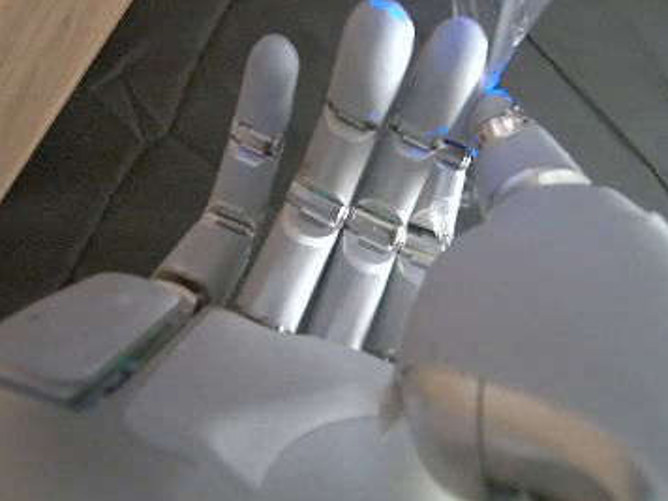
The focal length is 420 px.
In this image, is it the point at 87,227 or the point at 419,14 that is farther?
the point at 87,227

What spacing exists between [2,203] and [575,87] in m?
0.784

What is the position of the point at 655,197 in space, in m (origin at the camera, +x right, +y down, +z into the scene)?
(0.512, -0.077, 0.621)

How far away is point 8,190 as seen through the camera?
0.570 m

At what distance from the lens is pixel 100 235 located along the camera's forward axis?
59.5 centimetres

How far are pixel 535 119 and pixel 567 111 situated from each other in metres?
0.048

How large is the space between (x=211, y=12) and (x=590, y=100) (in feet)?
1.721

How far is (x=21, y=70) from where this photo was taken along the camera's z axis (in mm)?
418

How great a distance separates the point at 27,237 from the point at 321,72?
442 millimetres

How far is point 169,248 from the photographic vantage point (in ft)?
1.991

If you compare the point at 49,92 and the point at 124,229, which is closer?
the point at 49,92

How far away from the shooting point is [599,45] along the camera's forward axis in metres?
0.547

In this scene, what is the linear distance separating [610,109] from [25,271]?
0.851 meters

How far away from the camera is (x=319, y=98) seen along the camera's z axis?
0.551 m

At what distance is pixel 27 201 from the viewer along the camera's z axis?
0.576m

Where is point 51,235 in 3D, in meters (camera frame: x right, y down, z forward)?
(-0.375, -0.019, 0.591)

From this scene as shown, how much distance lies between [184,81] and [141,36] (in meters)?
0.065

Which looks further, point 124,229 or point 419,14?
point 124,229

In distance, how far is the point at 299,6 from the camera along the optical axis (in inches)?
20.36

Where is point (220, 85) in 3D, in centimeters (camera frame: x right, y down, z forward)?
(-14.2, -19.5, 54.2)

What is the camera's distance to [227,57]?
20.94 inches
